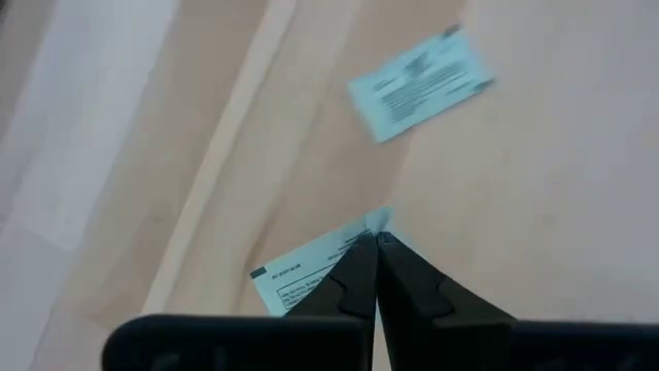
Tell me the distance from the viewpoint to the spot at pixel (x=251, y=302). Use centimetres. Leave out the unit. 17
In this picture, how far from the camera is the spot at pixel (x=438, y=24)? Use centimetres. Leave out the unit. 16
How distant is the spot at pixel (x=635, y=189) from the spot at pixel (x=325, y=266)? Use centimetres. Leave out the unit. 15
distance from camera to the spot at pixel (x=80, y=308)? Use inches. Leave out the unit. 7
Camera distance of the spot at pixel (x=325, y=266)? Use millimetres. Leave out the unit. 166
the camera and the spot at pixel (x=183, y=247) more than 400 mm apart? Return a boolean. false
